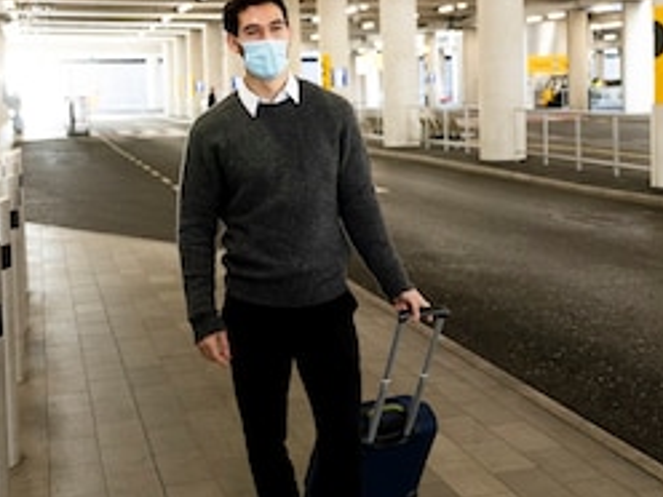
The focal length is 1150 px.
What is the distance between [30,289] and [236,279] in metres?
7.67

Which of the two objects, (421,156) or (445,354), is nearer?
(445,354)

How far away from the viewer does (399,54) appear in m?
30.4

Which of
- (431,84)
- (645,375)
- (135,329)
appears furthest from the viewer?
(431,84)

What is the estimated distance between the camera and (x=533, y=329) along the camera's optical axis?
8.61 m

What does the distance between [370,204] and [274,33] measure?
0.70m

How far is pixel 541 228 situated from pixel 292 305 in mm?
11074

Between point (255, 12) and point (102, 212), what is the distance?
14.8m

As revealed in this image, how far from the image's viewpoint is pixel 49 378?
7.73 metres

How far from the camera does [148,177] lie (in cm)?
2565

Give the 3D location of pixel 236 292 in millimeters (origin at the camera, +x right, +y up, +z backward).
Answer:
(-312, -146, -3980)

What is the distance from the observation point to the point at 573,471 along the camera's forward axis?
17.6ft

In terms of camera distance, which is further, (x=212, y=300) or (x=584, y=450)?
(x=584, y=450)

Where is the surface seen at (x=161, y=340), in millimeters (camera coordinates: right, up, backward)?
(-1224, -668, -8757)

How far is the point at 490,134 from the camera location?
2554 cm

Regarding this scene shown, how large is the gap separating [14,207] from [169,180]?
1622 cm

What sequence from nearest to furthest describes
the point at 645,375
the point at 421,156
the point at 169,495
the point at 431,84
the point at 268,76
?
the point at 268,76 → the point at 169,495 → the point at 645,375 → the point at 421,156 → the point at 431,84

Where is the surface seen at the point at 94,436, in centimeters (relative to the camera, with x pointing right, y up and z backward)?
(-123, -99, -637)

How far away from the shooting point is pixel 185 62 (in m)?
75.9

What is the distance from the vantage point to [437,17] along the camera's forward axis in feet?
209

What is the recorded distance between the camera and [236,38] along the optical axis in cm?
417

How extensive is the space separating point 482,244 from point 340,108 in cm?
945

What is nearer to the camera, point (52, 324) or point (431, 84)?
point (52, 324)
